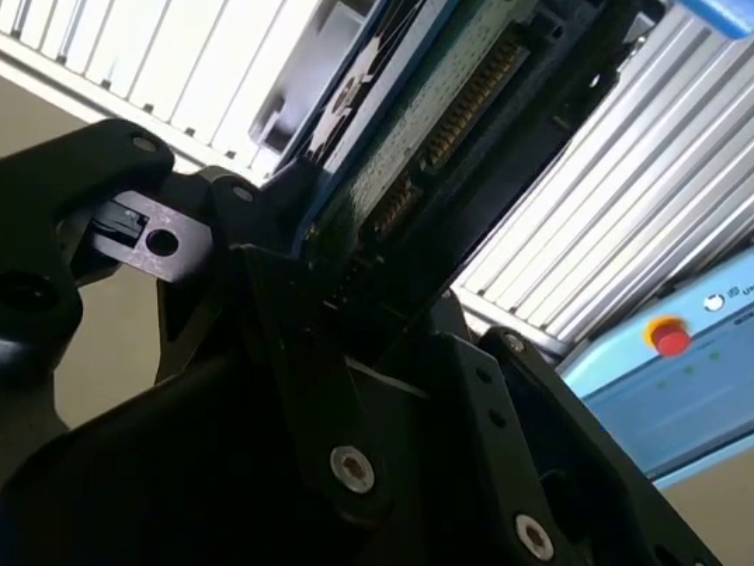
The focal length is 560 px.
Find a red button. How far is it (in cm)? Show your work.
Position in the image: (670, 337)
Edge pixels: (658, 351), (683, 326)
Span in the image = sqrt((683 - 658)^2 + (351 - 326)^2) = 35 px
Real span ≈ 3.1 cm
Distance from the camera = focal length * real span / span in the image = 560 * 3.1 / 35 = 49.6 cm
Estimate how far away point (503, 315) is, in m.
0.56
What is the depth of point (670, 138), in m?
0.46
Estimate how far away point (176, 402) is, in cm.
7.3
